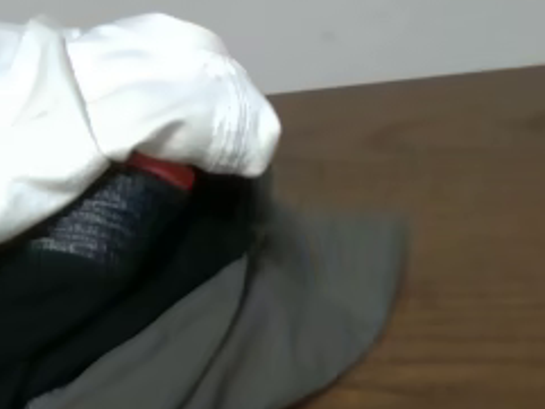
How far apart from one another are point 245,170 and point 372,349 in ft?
0.417

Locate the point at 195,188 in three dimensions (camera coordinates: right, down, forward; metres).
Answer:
(-0.032, -0.006, 0.311)

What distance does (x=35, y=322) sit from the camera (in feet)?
0.795

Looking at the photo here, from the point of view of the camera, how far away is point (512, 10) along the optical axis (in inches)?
23.05

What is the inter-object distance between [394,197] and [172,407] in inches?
9.99

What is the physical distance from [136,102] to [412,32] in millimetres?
382

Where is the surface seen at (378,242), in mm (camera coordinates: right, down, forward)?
(57, 21, 389)

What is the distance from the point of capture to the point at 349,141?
0.535m

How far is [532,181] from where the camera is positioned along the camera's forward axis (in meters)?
0.459

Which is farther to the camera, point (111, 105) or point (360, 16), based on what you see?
point (360, 16)

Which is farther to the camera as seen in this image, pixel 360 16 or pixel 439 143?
pixel 360 16

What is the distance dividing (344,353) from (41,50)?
183mm

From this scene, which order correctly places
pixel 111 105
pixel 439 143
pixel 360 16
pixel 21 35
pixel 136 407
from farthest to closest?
pixel 360 16
pixel 439 143
pixel 21 35
pixel 111 105
pixel 136 407

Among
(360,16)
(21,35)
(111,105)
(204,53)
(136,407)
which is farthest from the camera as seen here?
(360,16)

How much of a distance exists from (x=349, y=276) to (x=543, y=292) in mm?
100

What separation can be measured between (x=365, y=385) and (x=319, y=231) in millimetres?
97

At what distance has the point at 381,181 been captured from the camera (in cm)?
48.3

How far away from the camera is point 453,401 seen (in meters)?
0.314

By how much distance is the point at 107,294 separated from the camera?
0.844 ft

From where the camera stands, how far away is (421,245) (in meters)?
0.417

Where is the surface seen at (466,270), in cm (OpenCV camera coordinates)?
(10.5, 3.6, 39.1)

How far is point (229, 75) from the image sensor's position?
27.5 cm
